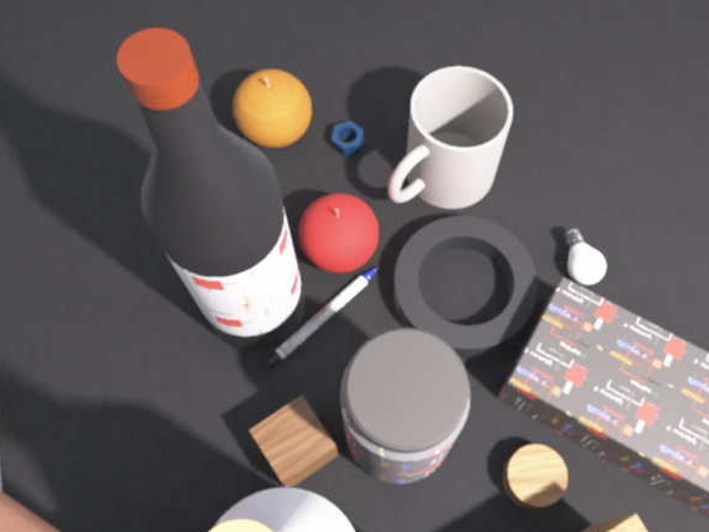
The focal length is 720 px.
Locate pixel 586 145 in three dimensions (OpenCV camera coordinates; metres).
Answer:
(0.209, -0.108, 0.639)

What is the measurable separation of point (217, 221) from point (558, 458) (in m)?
0.296

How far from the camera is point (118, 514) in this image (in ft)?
1.723

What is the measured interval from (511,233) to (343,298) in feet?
0.477

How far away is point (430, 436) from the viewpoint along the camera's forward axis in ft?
1.342

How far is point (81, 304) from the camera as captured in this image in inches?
23.19

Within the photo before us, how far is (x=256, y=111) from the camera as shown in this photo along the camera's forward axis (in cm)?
59.4

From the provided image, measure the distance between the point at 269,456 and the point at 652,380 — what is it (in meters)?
0.272

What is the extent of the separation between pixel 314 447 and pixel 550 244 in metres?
0.261

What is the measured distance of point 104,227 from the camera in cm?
61.6

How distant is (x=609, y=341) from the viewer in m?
0.512

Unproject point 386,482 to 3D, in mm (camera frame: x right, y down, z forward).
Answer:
(23, 158, 528)

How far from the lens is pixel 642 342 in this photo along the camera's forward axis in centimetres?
51.1

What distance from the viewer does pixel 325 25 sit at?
699 millimetres

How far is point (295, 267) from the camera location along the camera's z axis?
0.515 metres

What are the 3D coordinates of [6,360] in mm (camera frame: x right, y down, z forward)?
(-264, 72, 572)
